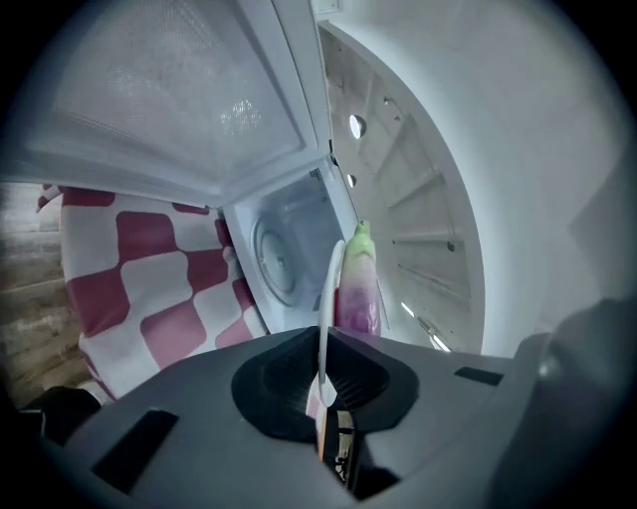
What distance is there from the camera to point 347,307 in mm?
124

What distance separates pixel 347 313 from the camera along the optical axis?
0.124 m

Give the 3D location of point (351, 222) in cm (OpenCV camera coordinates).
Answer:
(5.6, -5.3, 25.0)

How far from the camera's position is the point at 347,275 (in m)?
0.128

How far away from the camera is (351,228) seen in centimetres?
25.1

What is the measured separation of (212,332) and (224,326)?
26 mm

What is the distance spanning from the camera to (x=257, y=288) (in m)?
0.294

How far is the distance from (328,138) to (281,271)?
1.004ft

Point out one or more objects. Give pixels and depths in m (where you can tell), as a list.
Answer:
- eggplant (361, 295): 0.125 m
- plate (331, 289)

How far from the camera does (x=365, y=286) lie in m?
0.126

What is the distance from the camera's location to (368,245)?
13.5cm

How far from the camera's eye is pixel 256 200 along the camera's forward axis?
0.307 meters

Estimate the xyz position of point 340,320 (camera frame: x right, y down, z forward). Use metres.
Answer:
(0.019, 0.059, 0.124)

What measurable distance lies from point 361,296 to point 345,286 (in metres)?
0.017

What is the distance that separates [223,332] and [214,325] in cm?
2.1
